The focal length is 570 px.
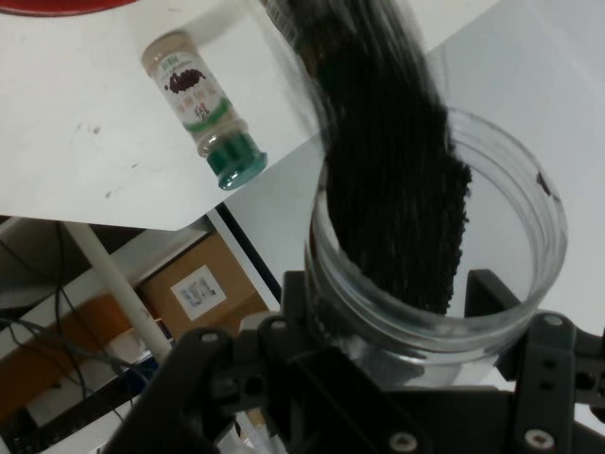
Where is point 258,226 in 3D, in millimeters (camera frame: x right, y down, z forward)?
(-83, 0, 1054)

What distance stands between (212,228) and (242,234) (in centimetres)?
39.3

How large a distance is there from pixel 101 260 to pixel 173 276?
21.4 cm

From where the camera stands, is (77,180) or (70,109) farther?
(77,180)

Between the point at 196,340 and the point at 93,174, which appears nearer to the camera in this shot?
the point at 196,340

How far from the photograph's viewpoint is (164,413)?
4.25 inches

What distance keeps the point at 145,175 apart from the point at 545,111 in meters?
0.60

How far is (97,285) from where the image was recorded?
1215 mm

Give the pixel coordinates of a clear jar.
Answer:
[444, 246]

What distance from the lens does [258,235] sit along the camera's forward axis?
3.460 ft

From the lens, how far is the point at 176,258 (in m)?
1.36

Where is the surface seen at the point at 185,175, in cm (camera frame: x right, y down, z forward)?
(-13.0, -5.6, 63.2)

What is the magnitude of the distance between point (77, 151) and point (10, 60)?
0.447 ft

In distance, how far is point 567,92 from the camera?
0.83m

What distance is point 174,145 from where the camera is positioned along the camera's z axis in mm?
538

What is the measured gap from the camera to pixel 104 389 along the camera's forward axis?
128.6cm

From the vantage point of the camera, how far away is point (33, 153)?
40.2 centimetres

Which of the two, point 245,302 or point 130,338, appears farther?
point 245,302

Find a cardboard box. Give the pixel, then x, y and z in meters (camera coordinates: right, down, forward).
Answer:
(203, 289), at (-0.234, 0.149, 1.342)

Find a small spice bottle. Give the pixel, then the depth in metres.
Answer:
[201, 106], 0.365 metres
